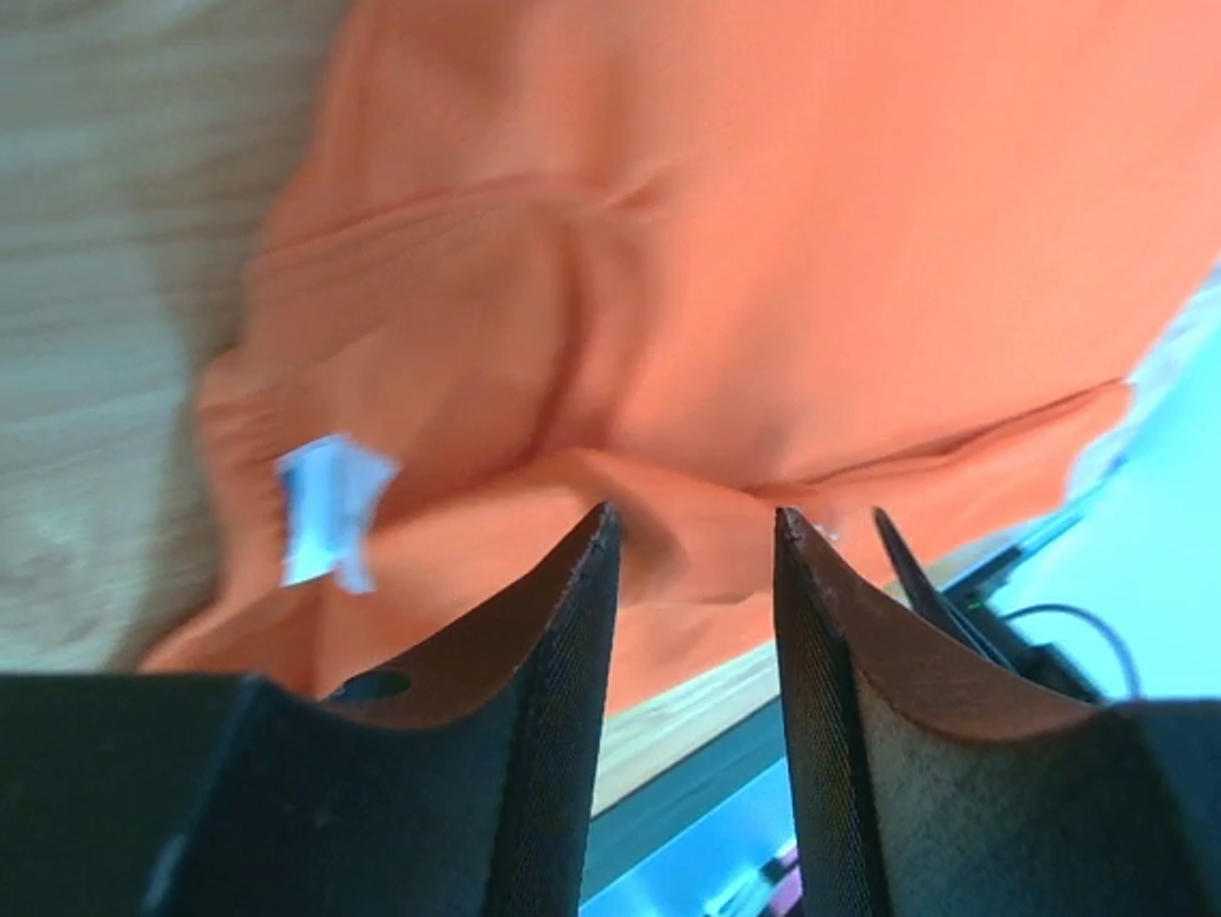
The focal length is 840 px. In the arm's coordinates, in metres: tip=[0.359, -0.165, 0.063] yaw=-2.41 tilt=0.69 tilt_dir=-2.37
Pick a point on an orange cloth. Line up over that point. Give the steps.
Orange cloth: pixel (707, 208)
Where the gripper would land: (538, 363)
Error right in the picture ≈ 0.043 m
Error up in the picture ≈ 0.022 m
Picture right, in the arm's axes = (cos(yaw), sin(yaw)) = (cos(-2.41), sin(-2.41)) = (-0.744, -0.668)
Picture up, in the arm's axes = (-sin(yaw), cos(yaw)) = (0.668, -0.744)
Move = error right * picture right + error up * picture up = 0.043 * (-0.744, -0.668) + 0.022 * (0.668, -0.744) = (-0.017, -0.045) m
Target = tip + move = (0.359, -0.165) + (-0.017, -0.045) = (0.342, -0.210) m
Distance to move = sqrt((-0.017)^2 + (-0.045)^2) = 0.048 m
Lined up before moving (within 0.02 m)? 0.048 >= 0.02, so no
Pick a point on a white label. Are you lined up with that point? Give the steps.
White label: pixel (335, 478)
Where the gripper would land: (538, 363)
Error right in the picture ≈ -0.045 m
Error up in the picture ≈ 0.007 m, after correcting for the viewing angle (in raw pixels, the point is below the landing spot)
Picture right, in the arm's axes = (cos(yaw), sin(yaw)) = (cos(-2.41), sin(-2.41)) = (-0.744, -0.668)
Picture up, in the arm's axes = (-sin(yaw), cos(yaw)) = (0.668, -0.744)
Move = error right * picture right + error up * picture up = -0.045 * (-0.744, -0.668) + 0.007 * (0.668, -0.744) = (0.038, 0.025) m
Target = tip + move = (0.359, -0.165) + (0.038, 0.025) = (0.397, -0.140) m
Distance to move = sqrt(0.038^2 + 0.025^2) = 0.045 m
Lined up (within 0.02 m)? 0.045 >= 0.02, so no
